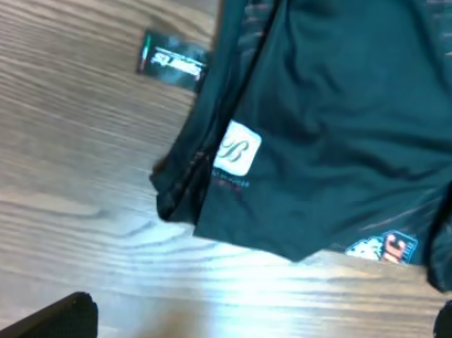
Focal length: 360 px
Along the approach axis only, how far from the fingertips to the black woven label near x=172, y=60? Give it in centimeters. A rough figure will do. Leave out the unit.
18
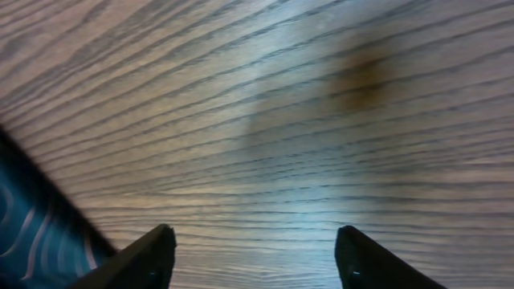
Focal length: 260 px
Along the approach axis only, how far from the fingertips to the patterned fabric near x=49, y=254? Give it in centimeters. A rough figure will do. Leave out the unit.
9
